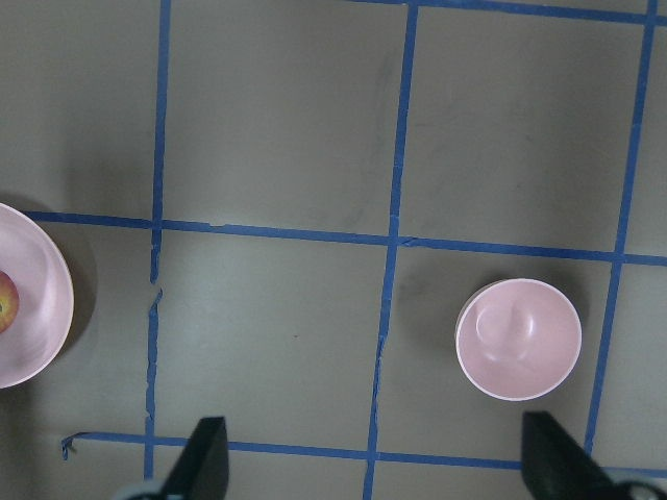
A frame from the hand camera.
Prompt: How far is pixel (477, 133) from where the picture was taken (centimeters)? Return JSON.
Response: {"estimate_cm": 48.6}

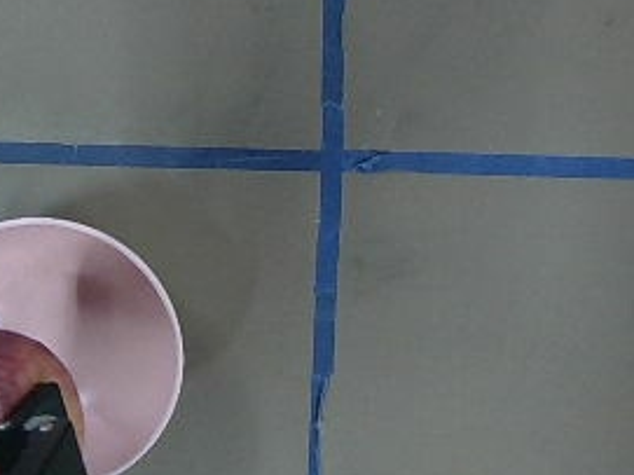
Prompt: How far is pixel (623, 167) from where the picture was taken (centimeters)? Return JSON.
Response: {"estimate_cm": 49.9}

